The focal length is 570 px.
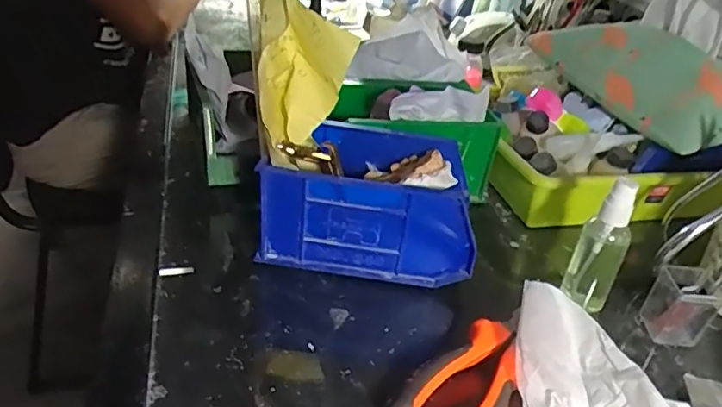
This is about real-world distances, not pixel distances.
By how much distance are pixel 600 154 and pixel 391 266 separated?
244 mm

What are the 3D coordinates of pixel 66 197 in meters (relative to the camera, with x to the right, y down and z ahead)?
(-0.596, -0.013, 1.147)

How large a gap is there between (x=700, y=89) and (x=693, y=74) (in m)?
0.018

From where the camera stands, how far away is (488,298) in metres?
0.469

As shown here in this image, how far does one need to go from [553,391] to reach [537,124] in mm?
286

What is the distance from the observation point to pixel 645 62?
546mm

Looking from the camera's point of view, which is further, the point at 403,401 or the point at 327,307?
the point at 327,307

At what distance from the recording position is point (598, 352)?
34.5 cm

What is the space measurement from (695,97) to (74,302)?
1.349 meters

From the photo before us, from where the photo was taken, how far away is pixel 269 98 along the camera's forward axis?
1.426ft

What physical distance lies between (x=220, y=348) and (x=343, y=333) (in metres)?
0.084

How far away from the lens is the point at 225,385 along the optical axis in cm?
35.4

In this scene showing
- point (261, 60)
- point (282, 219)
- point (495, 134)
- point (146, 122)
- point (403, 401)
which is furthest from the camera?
point (146, 122)

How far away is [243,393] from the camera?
1.146 ft

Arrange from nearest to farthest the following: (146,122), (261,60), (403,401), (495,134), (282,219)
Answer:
(403,401), (261,60), (282,219), (495,134), (146,122)

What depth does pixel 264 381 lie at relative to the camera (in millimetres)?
357

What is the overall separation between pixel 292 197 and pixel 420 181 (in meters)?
0.097

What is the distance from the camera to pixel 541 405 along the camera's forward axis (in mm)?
332

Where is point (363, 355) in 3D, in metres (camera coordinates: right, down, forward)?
(0.001, 0.103, 0.384)

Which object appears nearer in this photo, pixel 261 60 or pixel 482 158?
pixel 261 60

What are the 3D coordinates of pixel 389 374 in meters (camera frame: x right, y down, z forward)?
(0.018, 0.112, 0.372)

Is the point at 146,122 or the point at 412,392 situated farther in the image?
the point at 146,122

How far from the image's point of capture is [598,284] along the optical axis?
0.435 metres
